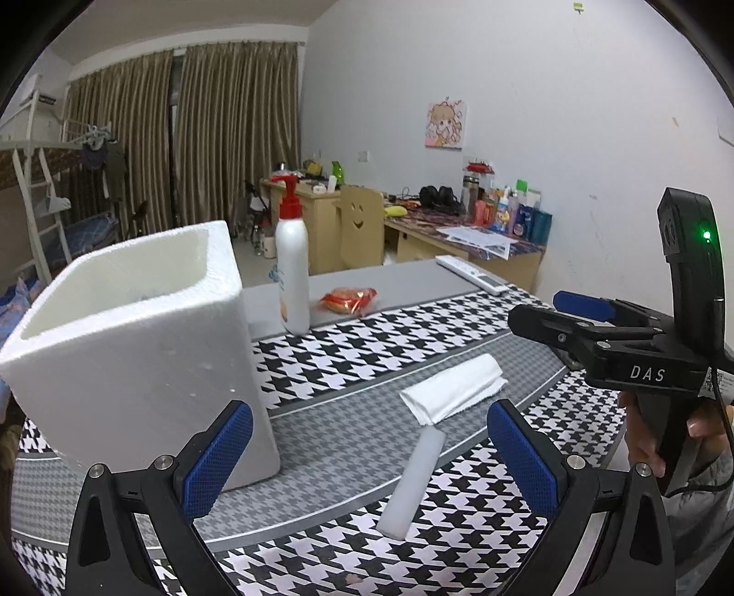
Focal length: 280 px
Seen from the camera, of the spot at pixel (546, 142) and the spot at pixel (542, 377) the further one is the spot at pixel (546, 142).
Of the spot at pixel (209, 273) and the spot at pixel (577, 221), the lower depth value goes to the spot at pixel (209, 273).
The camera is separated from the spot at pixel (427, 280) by 547 millimeters.
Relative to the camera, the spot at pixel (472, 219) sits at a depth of 1166 millimeters.
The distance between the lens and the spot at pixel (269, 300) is 433 millimeters.
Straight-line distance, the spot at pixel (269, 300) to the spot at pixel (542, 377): 416 millimeters.
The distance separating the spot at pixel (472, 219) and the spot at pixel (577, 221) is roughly 485 millimeters.
